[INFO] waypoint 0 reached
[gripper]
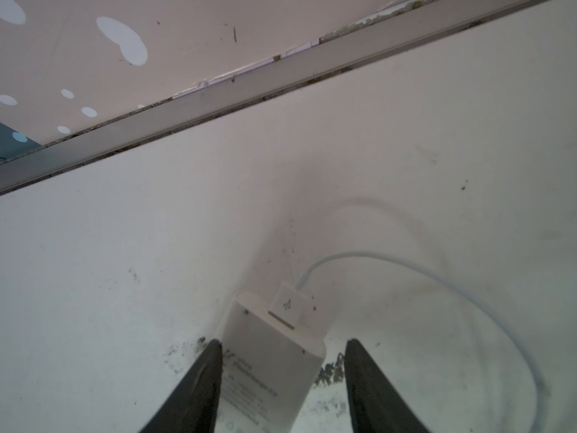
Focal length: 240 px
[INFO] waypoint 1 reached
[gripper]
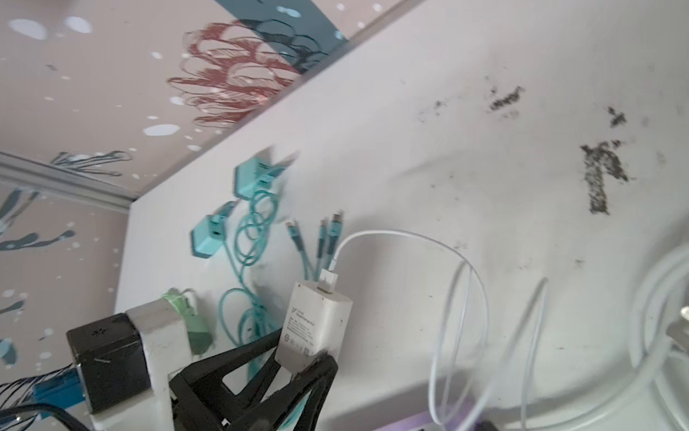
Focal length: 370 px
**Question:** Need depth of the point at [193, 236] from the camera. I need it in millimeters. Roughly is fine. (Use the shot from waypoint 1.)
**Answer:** 533 millimeters

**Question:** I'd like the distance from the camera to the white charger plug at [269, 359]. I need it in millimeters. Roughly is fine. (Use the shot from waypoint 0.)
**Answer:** 99 millimeters

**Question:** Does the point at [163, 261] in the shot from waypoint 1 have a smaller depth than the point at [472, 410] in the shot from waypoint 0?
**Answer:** no

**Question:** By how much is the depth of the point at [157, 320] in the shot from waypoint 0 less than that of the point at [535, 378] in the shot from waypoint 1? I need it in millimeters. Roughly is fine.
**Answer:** 95 millimeters

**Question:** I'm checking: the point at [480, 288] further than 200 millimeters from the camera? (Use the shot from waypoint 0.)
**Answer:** no

